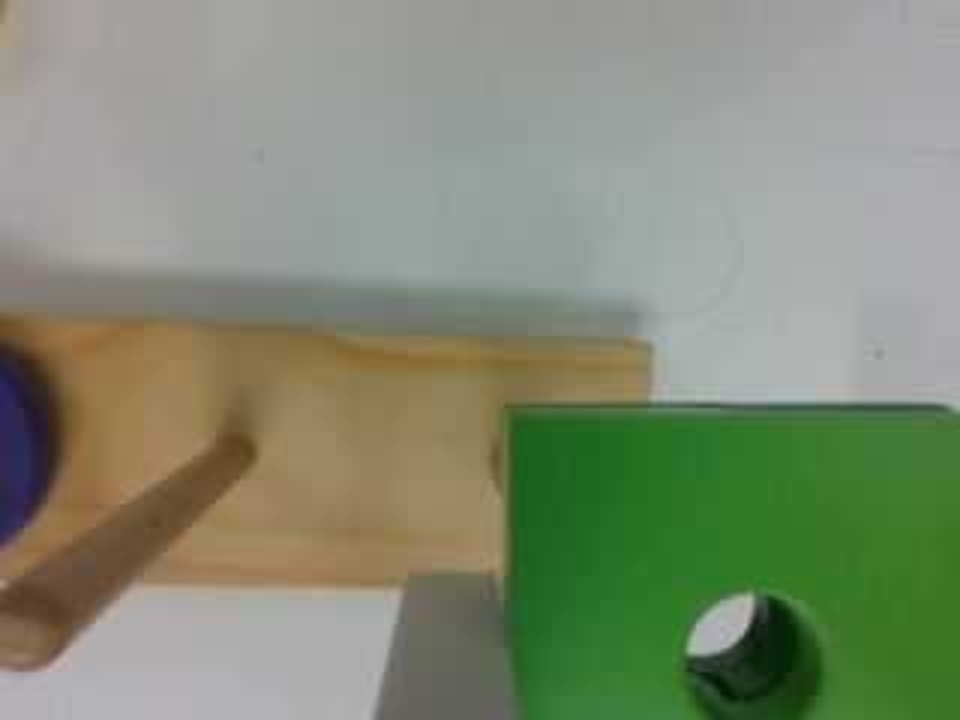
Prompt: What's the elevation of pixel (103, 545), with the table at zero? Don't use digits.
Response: Six inches

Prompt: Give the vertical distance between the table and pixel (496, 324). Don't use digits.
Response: Zero inches

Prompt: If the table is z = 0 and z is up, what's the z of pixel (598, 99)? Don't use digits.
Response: Zero inches

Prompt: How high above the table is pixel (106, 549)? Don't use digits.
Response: Six inches

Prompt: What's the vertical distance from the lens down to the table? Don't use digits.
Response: Thirteen inches

